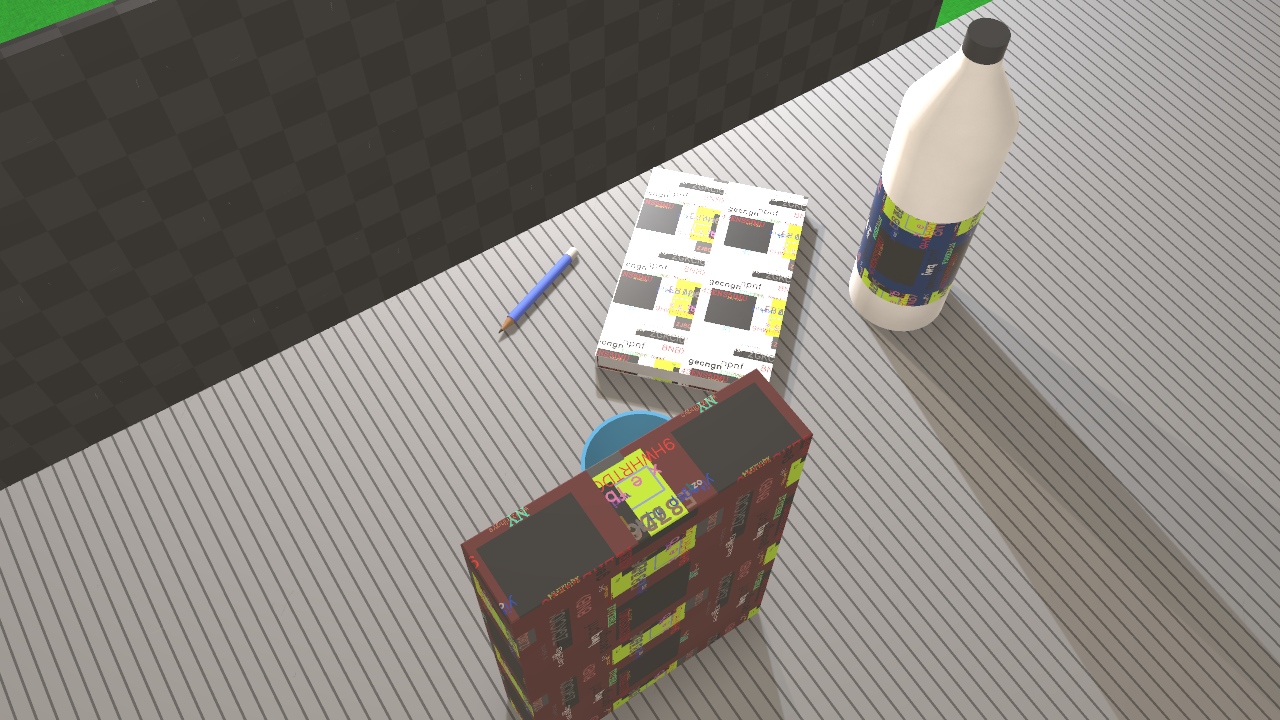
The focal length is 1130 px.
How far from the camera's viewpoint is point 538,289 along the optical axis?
40.61 inches

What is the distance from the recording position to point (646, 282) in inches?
40.30

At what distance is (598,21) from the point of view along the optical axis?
137.3 centimetres

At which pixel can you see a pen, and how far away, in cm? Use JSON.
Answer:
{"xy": [540, 288], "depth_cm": 103.3}

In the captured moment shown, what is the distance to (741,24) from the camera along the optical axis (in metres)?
1.54

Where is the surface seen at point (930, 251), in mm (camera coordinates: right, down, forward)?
(238, -89, 924)

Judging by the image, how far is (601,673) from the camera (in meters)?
0.74

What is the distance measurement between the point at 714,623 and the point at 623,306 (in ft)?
1.02

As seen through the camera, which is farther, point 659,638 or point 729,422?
point 659,638

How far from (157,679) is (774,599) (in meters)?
0.47

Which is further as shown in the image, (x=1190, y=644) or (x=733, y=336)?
(x=733, y=336)

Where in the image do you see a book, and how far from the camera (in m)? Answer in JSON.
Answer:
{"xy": [702, 282], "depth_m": 1.025}

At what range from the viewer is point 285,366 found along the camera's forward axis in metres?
0.99

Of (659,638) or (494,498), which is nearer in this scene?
(659,638)

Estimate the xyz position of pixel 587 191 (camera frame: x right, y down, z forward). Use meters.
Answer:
(-0.076, -0.242, 1.620)

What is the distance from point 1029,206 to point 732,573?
0.56 m

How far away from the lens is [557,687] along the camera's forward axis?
70.6cm

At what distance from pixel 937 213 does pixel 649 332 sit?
0.876 feet

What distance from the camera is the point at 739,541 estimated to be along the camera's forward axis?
704 millimetres
